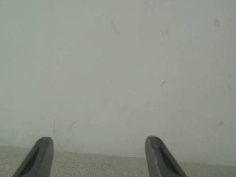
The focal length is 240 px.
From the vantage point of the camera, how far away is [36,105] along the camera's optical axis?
52.6 cm

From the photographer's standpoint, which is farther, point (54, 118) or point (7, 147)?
point (54, 118)

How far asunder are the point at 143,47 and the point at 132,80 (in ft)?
0.23

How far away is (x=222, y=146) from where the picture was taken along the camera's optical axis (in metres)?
0.56

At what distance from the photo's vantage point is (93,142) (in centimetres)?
55.4

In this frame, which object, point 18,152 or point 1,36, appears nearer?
point 18,152

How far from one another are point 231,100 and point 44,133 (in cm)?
43.0

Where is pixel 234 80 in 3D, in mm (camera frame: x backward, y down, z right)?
(-515, -18, 248)

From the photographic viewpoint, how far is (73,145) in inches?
21.88

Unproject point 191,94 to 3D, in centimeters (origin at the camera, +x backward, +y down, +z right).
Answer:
(-52.3, 1.3, 15.9)

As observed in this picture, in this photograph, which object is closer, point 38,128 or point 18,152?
point 18,152

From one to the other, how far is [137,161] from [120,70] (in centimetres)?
20.7

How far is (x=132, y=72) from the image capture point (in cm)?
50.9

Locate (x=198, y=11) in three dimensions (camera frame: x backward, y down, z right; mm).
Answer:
(-481, -152, 157)

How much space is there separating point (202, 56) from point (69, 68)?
0.28m

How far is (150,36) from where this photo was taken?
0.49 meters

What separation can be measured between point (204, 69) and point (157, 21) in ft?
0.47

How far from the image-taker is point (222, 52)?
50.1 centimetres

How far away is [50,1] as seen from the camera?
46.8 cm

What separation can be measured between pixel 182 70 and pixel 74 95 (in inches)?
9.35

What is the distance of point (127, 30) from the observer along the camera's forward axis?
48.7 cm
